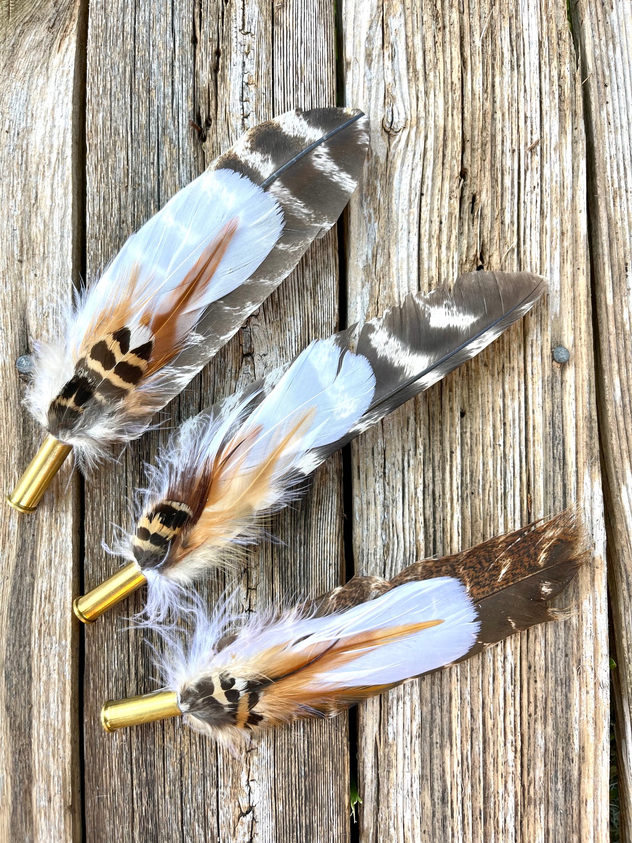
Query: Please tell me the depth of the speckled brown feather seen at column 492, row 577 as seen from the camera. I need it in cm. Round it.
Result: 29 centimeters
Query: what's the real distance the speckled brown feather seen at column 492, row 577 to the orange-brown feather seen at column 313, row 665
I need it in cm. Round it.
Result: 8 centimeters
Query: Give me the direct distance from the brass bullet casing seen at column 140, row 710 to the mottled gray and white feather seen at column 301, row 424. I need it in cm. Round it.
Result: 13 centimeters
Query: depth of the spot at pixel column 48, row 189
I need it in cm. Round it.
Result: 31 centimeters
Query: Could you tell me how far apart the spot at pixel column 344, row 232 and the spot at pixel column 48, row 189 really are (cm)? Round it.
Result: 13 centimeters
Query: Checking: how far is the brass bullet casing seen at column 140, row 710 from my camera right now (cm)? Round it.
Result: 28 centimeters
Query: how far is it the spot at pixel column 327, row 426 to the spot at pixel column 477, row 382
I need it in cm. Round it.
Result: 7 centimeters
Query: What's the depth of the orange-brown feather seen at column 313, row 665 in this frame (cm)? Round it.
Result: 29 centimeters
